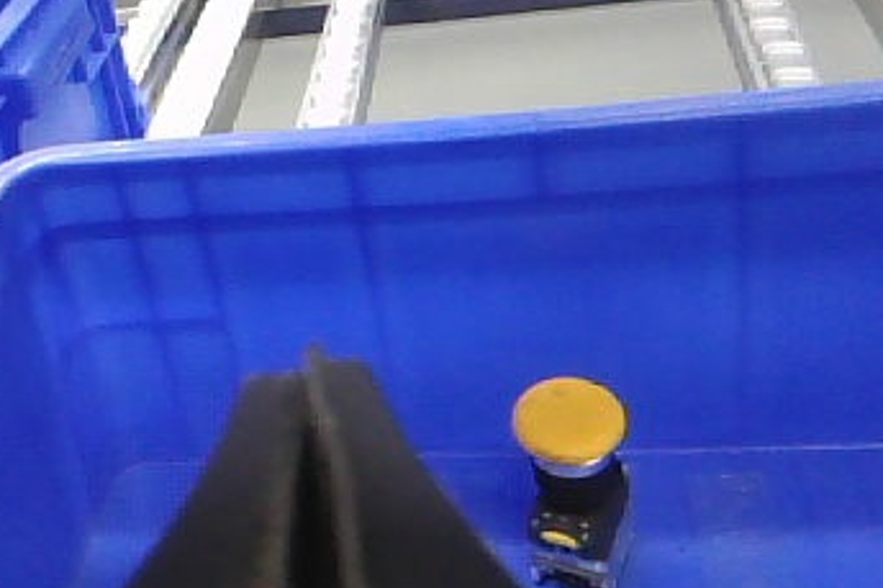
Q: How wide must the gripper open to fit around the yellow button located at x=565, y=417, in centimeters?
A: 3.7 centimeters
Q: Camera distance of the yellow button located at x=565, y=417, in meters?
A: 0.443 meters
